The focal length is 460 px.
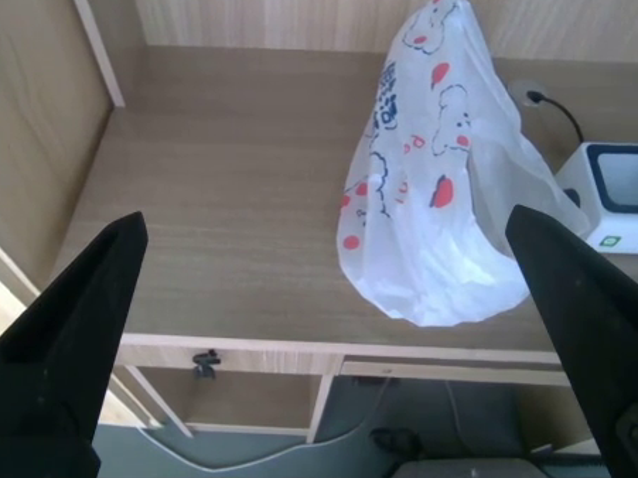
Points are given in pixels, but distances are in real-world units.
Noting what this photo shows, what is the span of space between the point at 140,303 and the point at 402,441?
31.04 inches

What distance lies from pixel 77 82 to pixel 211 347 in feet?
1.096

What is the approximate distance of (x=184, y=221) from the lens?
1.650ft

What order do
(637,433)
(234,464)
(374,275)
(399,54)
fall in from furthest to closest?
(234,464) > (399,54) > (374,275) > (637,433)

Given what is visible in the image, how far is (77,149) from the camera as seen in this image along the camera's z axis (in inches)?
20.68

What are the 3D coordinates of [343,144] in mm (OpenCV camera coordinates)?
(26, -115, 591)

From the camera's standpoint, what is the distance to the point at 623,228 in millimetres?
496

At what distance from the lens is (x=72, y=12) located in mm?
488

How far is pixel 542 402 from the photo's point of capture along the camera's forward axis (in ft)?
3.305

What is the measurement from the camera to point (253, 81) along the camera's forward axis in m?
0.648

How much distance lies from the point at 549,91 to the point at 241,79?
425 mm

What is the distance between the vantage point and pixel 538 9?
25.61 inches

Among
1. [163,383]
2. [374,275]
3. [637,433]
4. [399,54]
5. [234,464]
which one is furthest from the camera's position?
[234,464]

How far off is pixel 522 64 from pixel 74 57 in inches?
23.59

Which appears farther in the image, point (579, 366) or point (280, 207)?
point (280, 207)

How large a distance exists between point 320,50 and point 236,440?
31.54 inches

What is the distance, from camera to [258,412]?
944 mm

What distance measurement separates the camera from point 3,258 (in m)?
0.418

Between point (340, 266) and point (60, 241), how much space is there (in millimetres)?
311

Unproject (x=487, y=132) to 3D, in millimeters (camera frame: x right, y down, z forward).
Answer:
(188, -121, 557)

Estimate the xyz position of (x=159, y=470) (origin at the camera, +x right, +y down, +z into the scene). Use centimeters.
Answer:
(-34.0, 48.9, 96.9)

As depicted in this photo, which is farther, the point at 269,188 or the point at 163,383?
the point at 163,383
